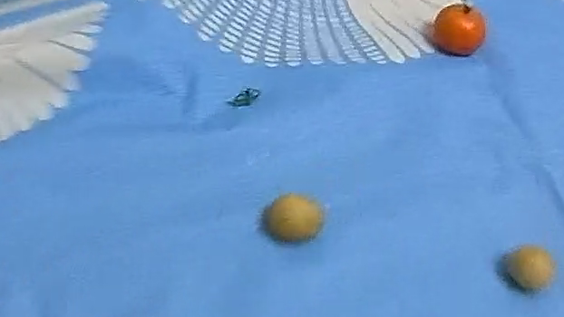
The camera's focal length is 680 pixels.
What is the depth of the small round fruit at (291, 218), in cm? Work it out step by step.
Physical span ≈ 3.2 cm
Opposite edges: (263, 218), (323, 218)
Apparent span = 323 - 263 = 60 px
Depth = focal length * physical span / apparent span = 680 * 3.2 / 60 = 36.3 cm
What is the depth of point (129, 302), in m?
0.347
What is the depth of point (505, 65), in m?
0.440
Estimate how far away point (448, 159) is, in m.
0.395
